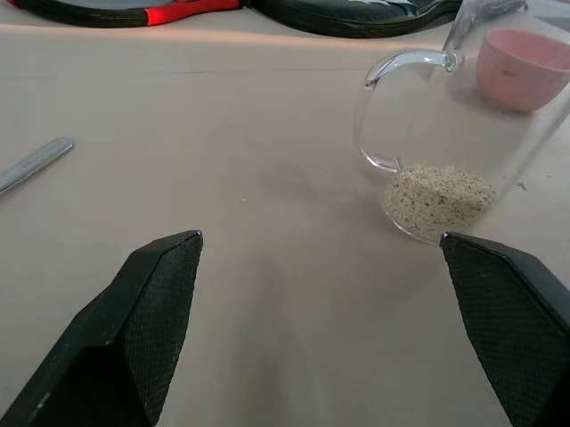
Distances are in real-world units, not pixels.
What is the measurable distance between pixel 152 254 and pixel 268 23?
421 millimetres

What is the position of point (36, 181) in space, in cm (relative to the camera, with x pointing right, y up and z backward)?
(-13.2, 1.7, -18.5)

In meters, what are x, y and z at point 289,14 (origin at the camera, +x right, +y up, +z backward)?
(0.002, 0.252, -0.445)

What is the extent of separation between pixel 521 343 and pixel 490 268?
17 mm

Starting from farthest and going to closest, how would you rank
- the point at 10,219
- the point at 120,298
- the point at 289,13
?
the point at 289,13, the point at 10,219, the point at 120,298

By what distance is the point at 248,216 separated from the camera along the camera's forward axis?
19.0cm

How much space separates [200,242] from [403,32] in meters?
0.492

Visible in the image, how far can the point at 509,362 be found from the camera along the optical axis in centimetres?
6.9

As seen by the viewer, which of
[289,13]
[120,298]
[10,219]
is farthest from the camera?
[289,13]

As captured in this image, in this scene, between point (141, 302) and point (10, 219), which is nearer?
point (141, 302)

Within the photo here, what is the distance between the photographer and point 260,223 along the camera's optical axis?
0.188 m

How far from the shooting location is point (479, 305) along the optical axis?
8.2 centimetres

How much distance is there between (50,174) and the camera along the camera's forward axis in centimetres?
18.9

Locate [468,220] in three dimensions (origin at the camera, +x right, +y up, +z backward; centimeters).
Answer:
(9.5, -0.3, -18.6)

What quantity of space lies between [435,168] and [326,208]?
0.065m

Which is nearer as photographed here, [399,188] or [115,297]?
[115,297]

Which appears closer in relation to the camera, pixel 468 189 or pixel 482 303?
pixel 482 303

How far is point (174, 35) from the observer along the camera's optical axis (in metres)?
0.355

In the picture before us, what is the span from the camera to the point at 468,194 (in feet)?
0.604

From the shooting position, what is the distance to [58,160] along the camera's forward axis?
198 mm

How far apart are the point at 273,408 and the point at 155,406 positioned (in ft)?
0.217

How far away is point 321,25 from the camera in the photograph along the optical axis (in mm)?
444
